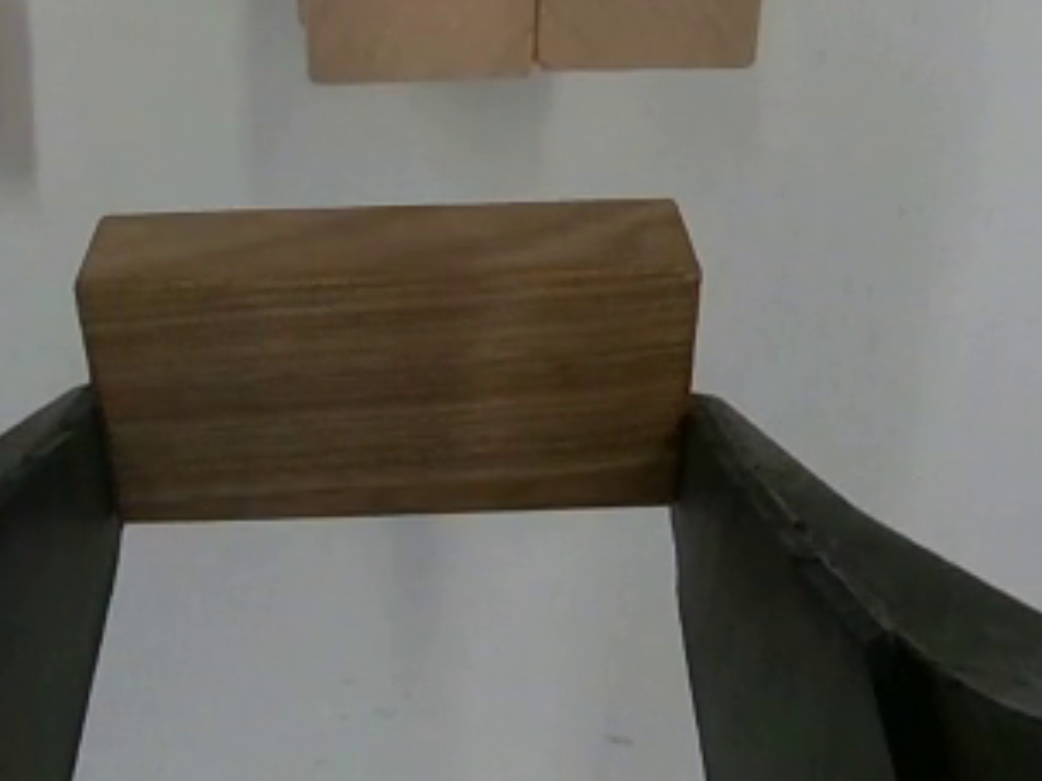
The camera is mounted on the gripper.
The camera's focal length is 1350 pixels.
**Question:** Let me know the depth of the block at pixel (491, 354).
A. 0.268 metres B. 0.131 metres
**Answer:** B

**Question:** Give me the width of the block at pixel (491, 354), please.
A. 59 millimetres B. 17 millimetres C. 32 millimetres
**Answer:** C

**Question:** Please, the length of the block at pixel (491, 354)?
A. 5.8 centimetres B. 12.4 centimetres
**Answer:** A

